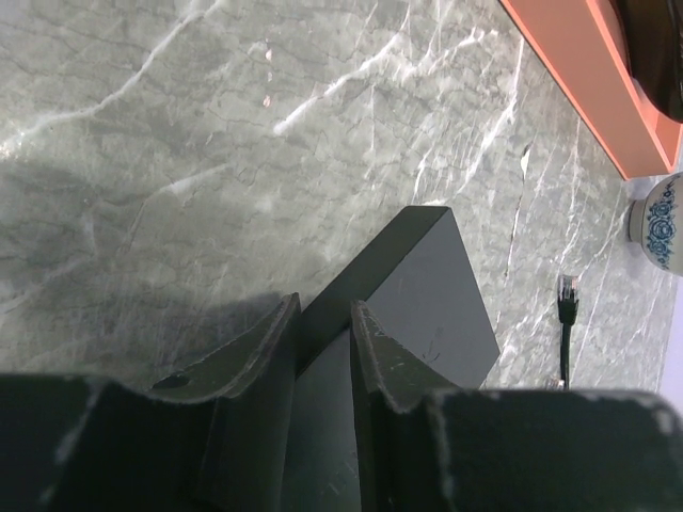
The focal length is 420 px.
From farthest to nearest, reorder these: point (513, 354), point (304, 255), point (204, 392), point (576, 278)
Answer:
point (576, 278), point (513, 354), point (304, 255), point (204, 392)

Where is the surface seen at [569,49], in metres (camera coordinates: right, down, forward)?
(0.148, -0.135, 0.266)

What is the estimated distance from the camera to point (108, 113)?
0.116m

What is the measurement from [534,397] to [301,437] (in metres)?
0.127

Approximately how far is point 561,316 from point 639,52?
218 millimetres

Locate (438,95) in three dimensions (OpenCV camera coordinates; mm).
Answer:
(50, -83, 211)

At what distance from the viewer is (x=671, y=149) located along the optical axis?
407 mm

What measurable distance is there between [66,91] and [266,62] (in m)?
0.064

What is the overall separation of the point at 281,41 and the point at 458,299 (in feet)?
0.446

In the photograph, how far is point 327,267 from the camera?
0.175 metres

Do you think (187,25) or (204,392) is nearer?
(204,392)

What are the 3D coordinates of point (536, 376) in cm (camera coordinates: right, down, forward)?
(15.6, 9.4, 33.1)

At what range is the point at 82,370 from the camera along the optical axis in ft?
0.389

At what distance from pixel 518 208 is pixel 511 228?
0.015 meters

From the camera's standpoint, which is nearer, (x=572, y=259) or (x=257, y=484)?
(x=257, y=484)

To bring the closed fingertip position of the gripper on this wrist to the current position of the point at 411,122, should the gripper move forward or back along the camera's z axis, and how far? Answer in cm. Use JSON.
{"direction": "forward", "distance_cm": 5.0}

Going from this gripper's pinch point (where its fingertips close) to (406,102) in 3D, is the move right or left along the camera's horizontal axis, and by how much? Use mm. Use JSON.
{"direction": "right", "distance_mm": 37}

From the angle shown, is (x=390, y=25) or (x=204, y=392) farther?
(x=390, y=25)

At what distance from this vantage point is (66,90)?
0.109 m

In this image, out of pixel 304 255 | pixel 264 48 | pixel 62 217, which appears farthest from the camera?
pixel 304 255

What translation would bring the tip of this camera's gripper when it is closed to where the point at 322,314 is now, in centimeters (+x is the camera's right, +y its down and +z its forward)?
(-0.1, 0.4, 1.3)

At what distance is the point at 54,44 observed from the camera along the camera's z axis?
0.106 m

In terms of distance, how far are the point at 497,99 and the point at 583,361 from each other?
287mm

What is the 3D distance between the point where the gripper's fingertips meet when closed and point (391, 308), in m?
0.033

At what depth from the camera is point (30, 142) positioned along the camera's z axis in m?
0.105

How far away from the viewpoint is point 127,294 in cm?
12.4

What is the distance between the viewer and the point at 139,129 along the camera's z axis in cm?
12.1
